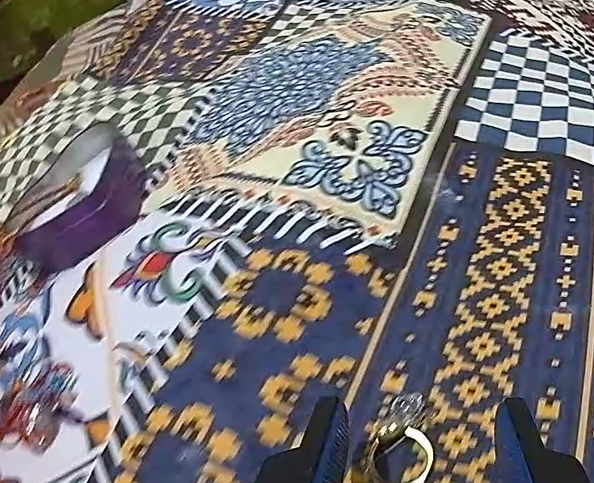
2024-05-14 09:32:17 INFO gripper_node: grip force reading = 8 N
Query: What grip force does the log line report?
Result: The log line reports a grip force of 8 N.
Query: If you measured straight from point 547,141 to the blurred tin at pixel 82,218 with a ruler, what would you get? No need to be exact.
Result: 25 centimetres
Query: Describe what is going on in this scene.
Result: A gripper with two dark fingers is reaching toward a ring with a clear stone on a surface covered in a patchwork of patterns. An open purple container sits to the left, with a shiny tangle of reddish and clear pieces near the left edge. The patterns include checks, florals and gold motifs on dark blue.
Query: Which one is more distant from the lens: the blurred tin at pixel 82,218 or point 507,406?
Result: The blurred tin at pixel 82,218
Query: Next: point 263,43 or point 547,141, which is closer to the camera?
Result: Point 547,141
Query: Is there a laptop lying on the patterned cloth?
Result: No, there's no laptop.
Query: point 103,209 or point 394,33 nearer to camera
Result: Point 103,209
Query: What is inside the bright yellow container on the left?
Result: The container on the left is purple rather than yellow, and it has a white interior with something brownish or gold in it.
